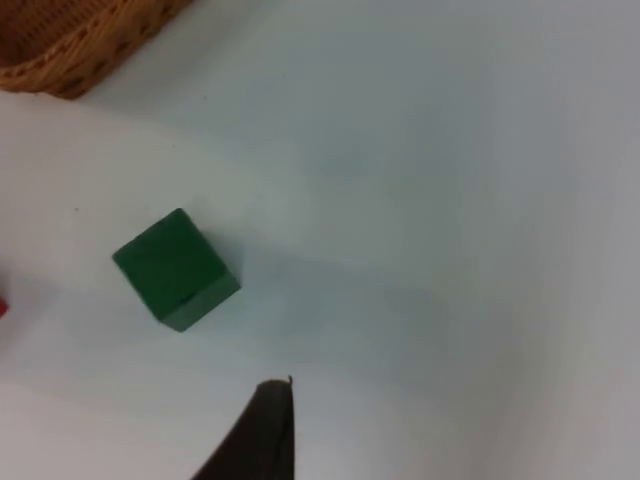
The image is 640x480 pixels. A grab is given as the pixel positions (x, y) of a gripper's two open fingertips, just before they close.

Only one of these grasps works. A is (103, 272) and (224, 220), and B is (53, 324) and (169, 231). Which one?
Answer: A

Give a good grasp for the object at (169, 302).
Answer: [[133, 310], [229, 240]]

